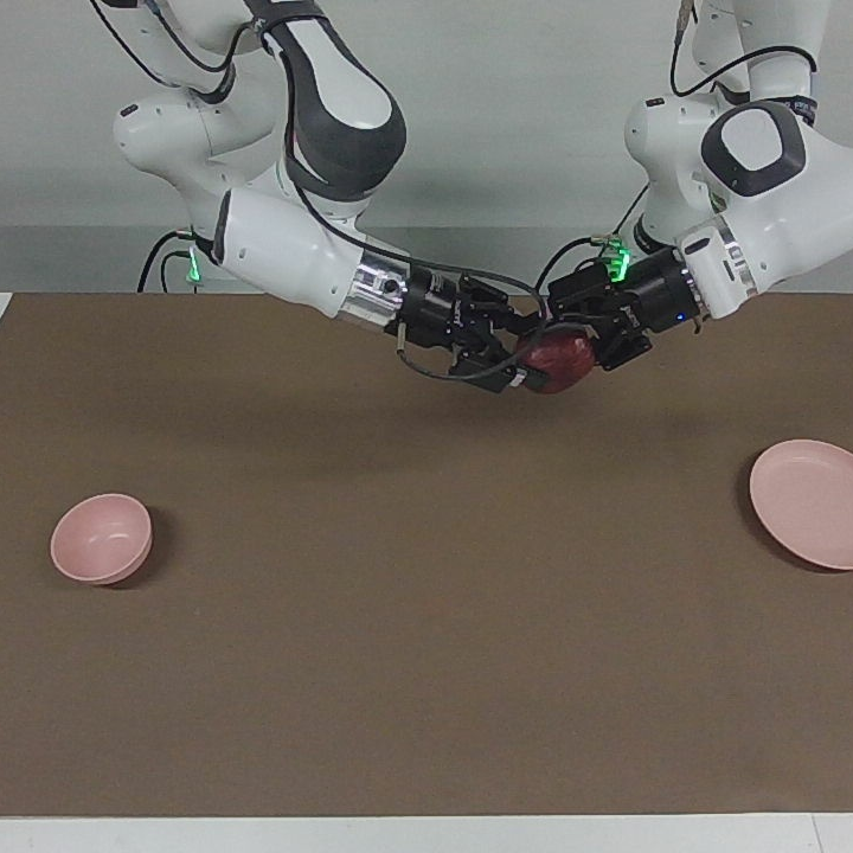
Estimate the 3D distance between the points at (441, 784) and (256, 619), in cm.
29.4
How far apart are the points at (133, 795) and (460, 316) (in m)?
0.62
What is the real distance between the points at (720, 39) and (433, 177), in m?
0.89
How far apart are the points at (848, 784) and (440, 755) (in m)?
0.45
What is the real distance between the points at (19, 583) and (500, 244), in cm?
145.9
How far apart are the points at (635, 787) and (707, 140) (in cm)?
67.6
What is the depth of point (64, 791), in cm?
78.5
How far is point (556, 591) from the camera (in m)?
0.93
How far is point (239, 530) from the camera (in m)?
0.97
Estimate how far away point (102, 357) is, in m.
1.15
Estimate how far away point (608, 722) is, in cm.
83.4
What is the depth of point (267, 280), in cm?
66.6
